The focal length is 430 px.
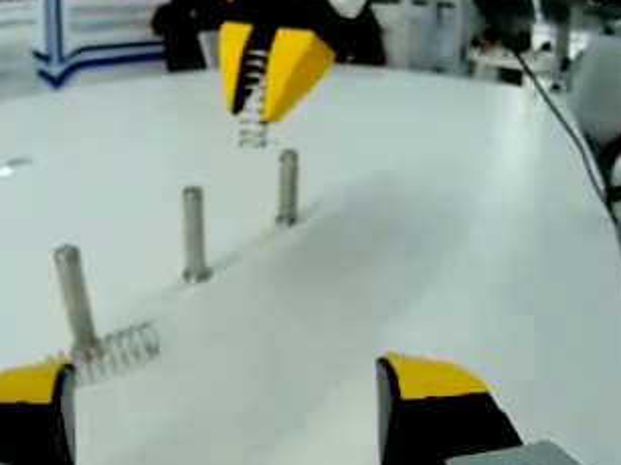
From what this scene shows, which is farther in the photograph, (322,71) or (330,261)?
(330,261)

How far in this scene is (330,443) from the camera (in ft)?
0.515

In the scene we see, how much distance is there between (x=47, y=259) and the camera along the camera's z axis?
0.808 ft

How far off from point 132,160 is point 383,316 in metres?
0.337

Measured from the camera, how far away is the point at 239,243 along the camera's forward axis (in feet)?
0.978

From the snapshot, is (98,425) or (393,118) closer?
(98,425)

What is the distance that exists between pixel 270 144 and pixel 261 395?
0.396m

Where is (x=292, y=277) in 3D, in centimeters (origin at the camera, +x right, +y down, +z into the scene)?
(-1.1, 2.8, 26.3)

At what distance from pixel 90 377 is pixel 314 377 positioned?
0.101m

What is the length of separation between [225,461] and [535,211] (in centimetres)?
35.4

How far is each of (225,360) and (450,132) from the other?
1.887 feet

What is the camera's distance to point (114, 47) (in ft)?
7.001

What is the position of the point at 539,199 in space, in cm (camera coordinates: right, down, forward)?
(24.2, -2.5, 40.6)

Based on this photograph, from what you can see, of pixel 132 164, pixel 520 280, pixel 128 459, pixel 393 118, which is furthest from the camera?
pixel 393 118

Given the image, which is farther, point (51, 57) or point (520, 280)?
point (51, 57)

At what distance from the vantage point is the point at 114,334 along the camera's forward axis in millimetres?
197

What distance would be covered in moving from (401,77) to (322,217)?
1.193 m

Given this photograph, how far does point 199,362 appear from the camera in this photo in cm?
19.0

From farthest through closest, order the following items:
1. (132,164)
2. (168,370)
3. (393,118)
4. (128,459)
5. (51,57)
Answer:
(51,57) > (393,118) > (132,164) > (168,370) > (128,459)

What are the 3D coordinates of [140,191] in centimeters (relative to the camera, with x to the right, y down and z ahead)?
(-15.4, -3.6, 36.8)

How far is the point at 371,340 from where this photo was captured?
0.709 feet

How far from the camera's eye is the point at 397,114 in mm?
771

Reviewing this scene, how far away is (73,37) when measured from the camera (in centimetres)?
188.6
